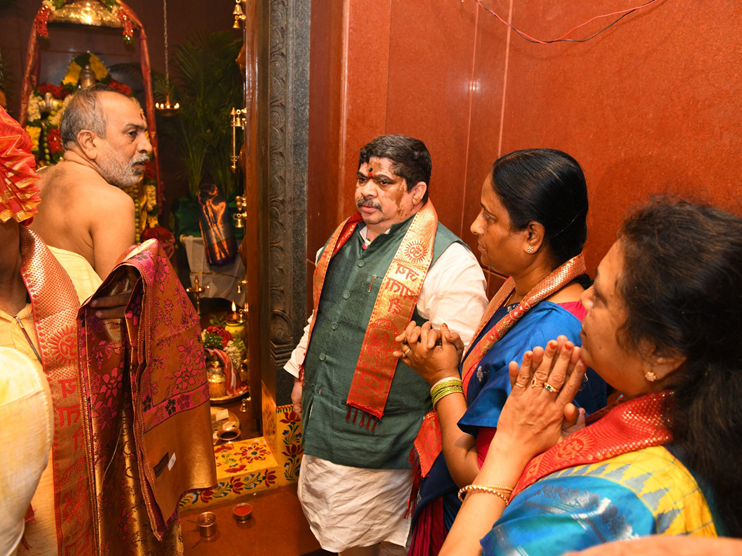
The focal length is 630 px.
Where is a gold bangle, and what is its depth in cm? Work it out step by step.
Position in the image: (488, 490)
Edge pixels: (459, 489), (512, 492)
Apparent size = sqrt((512 - 459)^2 + (492 - 489)^2) = 53 px
Real size: about 7.4 cm
Depth = focal length * real size / apparent size = 630 * 7.4 / 53 = 88.0 cm
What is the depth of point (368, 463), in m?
1.506
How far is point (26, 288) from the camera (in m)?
1.099
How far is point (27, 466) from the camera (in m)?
0.654
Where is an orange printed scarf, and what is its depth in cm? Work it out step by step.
Position in the image: (383, 310)
Edge pixels: (360, 423), (430, 201)
Apparent size = sqrt((430 - 360)^2 + (423 - 201)^2) = 233 px
Real size: about 54.9 cm
Depth = focal length * real size / apparent size = 630 * 54.9 / 233 = 148.4 cm
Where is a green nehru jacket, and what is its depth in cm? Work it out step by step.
Position in the image: (345, 353)
Edge pixels: (355, 466), (361, 223)
Apparent size = sqrt((361 - 355)^2 + (466 - 223)^2) = 243 px
Real size: about 58.9 cm
Depth = focal length * real size / apparent size = 630 * 58.9 / 243 = 152.7 cm
